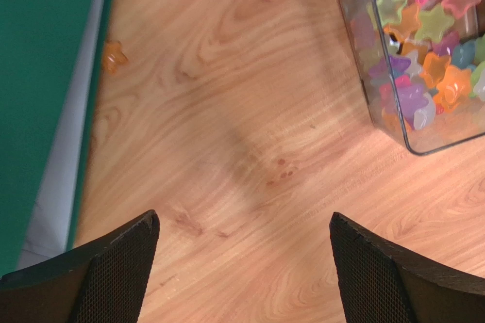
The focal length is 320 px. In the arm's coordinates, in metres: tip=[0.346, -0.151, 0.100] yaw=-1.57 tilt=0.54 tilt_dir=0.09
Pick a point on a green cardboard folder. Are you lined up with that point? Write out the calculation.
Green cardboard folder: pixel (6, 45)
Spot straight below the gripper: (250, 162)
Offset right in the picture ≈ -0.133 m
Offset up in the picture ≈ 0.078 m
Picture right, in the arm's axes = (cos(yaw), sin(yaw)) = (cos(-1.57), sin(-1.57)) = (0.001, -1.000)
Picture up, in the arm's axes = (-sin(yaw), cos(yaw)) = (1.000, 0.001)
Move = offset right * picture right + offset up * picture up = -0.133 * (0.001, -1.000) + 0.078 * (1.000, 0.001) = (0.078, 0.133) m
Goal = tip + move = (0.346, -0.151) + (0.078, 0.133) = (0.424, -0.018) m
Length of the move = sqrt(0.078^2 + 0.133^2) = 0.154 m
Lined up (within 0.02 m)? 0.154 >= 0.02, so no
